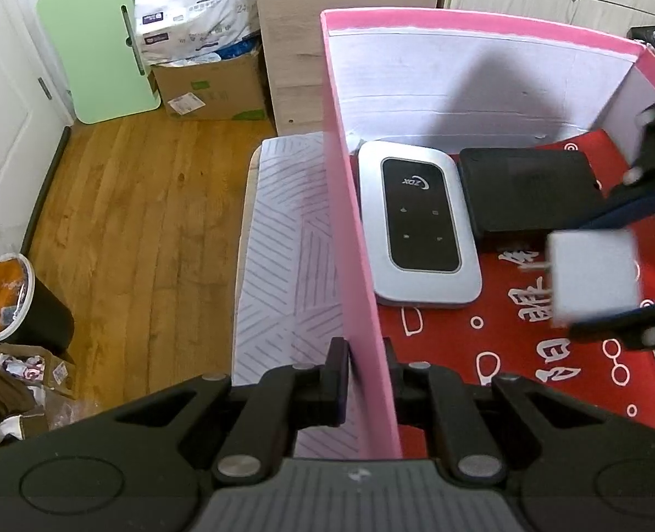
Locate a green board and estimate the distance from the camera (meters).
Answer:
[98,44], 1.057 meters

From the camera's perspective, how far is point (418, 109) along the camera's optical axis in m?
0.218

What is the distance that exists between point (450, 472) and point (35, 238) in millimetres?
1450

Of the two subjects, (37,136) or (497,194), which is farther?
(37,136)

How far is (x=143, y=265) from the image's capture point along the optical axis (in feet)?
3.421

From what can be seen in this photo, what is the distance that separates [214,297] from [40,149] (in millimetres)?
890

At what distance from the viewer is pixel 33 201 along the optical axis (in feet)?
3.652

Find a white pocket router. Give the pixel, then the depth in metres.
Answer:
(420,231), 0.206 metres

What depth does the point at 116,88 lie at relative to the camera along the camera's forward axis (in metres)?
1.221

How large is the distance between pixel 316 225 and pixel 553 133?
6.77 inches

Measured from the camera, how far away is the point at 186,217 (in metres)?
1.109

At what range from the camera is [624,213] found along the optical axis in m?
0.150

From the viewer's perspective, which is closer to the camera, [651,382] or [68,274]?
[651,382]

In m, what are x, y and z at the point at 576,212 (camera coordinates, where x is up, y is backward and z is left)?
(0.030, -0.202, -0.143)

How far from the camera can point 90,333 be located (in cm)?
95.2

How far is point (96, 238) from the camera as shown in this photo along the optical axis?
109.3cm

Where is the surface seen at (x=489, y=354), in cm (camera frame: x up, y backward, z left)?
(-4.3, -18.1, -7.7)

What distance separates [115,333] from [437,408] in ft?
3.466

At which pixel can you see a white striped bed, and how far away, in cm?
(285, 264), 19.5 cm

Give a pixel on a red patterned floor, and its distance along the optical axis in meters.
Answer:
(543, 352), 0.178 meters

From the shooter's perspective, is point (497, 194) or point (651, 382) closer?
point (651, 382)

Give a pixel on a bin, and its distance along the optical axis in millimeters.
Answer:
(24, 308), 732 millimeters

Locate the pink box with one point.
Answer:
[351,220]
